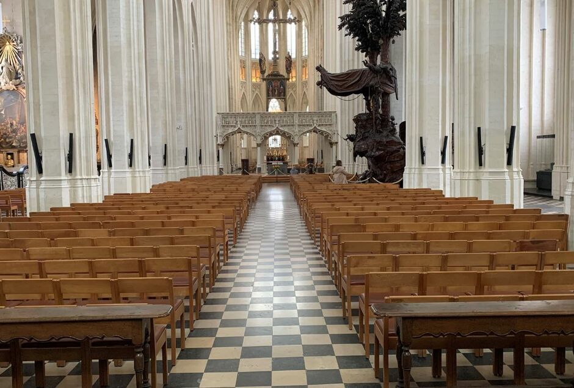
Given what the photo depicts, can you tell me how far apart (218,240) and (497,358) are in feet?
16.3

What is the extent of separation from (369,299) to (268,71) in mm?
54887

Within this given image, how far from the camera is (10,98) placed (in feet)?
88.4

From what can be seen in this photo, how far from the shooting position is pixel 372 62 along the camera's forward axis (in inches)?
827

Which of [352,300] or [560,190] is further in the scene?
[560,190]

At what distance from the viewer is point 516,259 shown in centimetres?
467

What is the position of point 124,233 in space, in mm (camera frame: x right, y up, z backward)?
(-2305, -564, -6668)

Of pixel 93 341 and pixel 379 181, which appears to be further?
pixel 379 181

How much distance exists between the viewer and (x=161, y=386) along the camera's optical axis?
3.80 metres

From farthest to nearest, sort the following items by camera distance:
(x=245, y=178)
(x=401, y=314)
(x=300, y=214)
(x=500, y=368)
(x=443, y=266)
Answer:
(x=245, y=178) > (x=300, y=214) > (x=443, y=266) > (x=500, y=368) > (x=401, y=314)

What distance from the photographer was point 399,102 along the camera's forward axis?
27.3 metres

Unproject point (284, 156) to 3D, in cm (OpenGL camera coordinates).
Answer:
(-22, 391, -4928)

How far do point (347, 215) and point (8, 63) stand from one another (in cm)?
2618

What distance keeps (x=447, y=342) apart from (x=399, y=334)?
1.53 ft

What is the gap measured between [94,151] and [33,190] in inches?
75.6

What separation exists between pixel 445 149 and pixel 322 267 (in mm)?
9345

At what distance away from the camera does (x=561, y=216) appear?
7281 mm

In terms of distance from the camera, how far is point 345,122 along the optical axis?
34.0 m

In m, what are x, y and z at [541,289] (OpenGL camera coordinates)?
(2.20, -0.82, -4.04)

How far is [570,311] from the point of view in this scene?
9.73 feet

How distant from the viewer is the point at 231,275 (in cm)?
762

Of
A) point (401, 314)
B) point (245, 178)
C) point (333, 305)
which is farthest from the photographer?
point (245, 178)

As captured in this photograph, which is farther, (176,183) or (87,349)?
(176,183)
